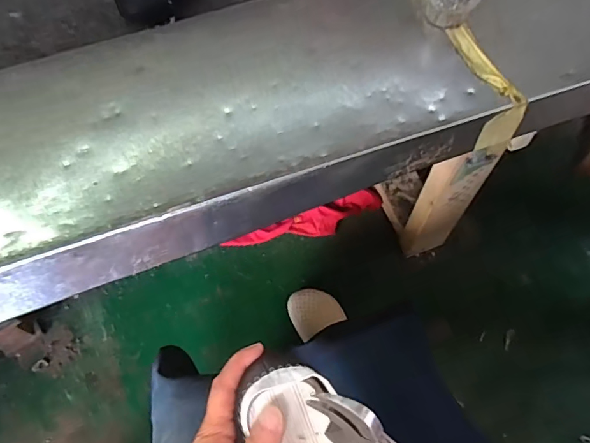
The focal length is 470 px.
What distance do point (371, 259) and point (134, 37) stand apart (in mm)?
787

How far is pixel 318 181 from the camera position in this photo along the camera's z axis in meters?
0.440

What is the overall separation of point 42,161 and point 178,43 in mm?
184

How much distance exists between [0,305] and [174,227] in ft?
0.540

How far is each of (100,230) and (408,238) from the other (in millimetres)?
778

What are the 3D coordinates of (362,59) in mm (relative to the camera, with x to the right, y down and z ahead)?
(67, -157, 496)

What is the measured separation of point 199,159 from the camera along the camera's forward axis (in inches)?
17.57

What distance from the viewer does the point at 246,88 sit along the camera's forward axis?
0.483 m

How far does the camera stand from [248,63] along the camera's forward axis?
1.623 ft

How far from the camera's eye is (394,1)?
0.535 m

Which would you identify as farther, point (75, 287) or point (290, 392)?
point (75, 287)

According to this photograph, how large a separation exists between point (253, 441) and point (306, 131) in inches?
11.08

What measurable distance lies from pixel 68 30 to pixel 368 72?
358 millimetres

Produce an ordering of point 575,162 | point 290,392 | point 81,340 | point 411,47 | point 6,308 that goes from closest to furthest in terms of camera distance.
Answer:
point 290,392 → point 6,308 → point 411,47 → point 81,340 → point 575,162

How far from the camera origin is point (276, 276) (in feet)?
3.745

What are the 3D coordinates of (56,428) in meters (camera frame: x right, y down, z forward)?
(-0.524, 0.453, 0.963)

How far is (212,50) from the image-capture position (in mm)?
503

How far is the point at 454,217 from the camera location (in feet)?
3.229

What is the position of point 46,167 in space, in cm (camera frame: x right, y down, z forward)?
(-22.7, -4.7, 43.4)

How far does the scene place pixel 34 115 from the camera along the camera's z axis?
0.463 m

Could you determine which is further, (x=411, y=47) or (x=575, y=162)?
(x=575, y=162)

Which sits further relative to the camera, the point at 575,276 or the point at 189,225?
the point at 575,276

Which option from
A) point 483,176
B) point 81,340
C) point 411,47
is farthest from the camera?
point 81,340
